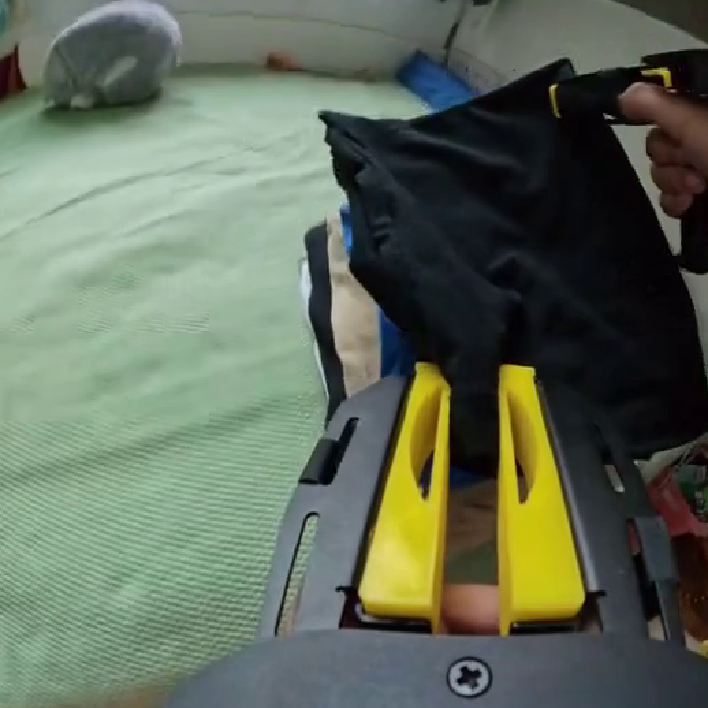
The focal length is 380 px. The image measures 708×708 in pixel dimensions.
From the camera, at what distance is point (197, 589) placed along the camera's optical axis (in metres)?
0.321

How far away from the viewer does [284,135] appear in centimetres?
92.7

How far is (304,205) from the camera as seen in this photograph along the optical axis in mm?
703

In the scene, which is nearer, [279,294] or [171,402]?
[171,402]

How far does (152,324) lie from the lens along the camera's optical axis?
497mm

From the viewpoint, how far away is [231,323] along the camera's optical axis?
1.672 feet

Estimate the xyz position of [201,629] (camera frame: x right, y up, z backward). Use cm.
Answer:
(-16.3, -24.5, -29.9)

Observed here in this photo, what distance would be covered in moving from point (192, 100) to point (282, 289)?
3.127 ft

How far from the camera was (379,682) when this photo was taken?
44 millimetres

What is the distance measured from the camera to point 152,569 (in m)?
0.320

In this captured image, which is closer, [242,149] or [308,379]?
[308,379]

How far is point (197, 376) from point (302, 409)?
0.136 meters

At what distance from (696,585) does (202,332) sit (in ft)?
4.589

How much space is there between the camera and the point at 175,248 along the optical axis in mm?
588

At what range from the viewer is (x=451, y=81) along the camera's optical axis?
1.310m

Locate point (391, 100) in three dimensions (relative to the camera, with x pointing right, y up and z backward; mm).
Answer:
(80, 952, -1289)

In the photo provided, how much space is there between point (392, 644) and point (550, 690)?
0.024m

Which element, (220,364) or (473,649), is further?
(220,364)

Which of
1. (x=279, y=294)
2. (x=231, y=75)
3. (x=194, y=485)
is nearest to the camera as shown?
(x=194, y=485)

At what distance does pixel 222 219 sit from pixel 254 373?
32.8 cm

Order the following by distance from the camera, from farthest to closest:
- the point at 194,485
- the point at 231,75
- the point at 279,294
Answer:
the point at 231,75, the point at 279,294, the point at 194,485

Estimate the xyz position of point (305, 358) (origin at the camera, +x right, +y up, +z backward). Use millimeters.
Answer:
(-61, -5, -485)

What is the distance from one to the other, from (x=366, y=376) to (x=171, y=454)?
238 millimetres
